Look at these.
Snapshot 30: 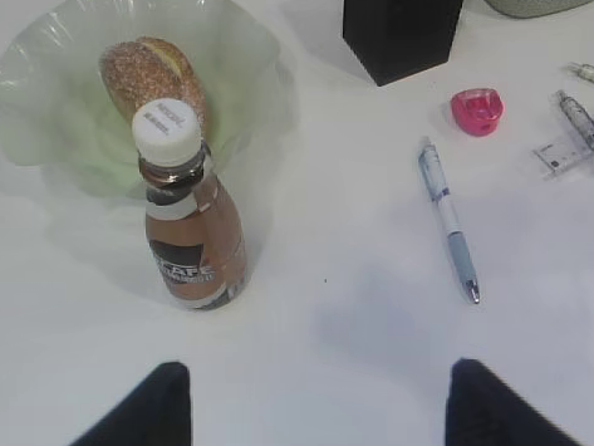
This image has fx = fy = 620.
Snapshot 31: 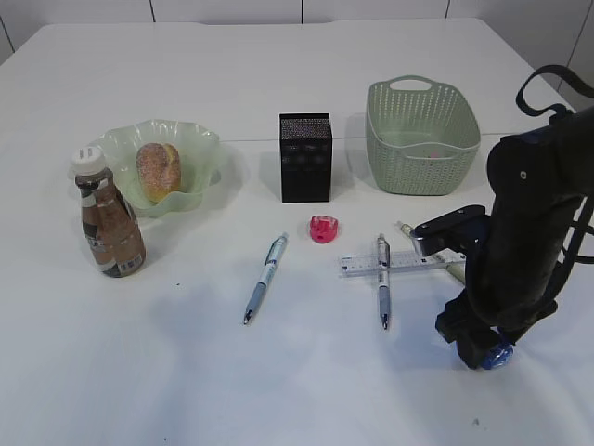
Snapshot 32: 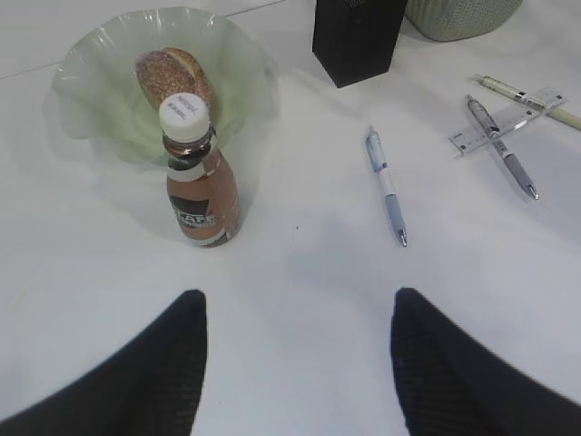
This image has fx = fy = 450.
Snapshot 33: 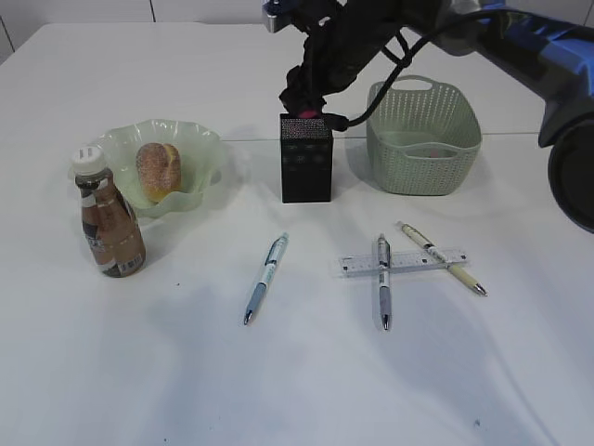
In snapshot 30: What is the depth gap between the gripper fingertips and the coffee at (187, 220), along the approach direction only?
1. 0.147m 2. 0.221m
2. 0.221m
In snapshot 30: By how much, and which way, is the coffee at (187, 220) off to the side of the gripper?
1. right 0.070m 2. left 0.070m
2. left 0.070m
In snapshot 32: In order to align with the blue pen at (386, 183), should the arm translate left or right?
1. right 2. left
1. right
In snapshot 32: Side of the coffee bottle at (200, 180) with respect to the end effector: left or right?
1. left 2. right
1. left
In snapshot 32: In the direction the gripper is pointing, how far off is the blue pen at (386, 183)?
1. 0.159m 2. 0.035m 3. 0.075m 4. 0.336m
4. 0.336m
